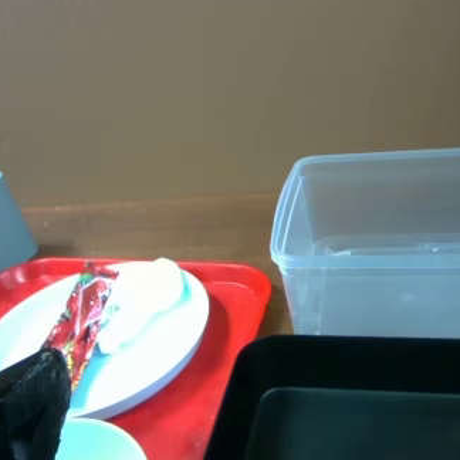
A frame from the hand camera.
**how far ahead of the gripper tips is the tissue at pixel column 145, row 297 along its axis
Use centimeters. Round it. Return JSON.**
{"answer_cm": 27}

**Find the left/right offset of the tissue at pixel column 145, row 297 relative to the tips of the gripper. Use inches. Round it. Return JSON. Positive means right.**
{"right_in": -5}

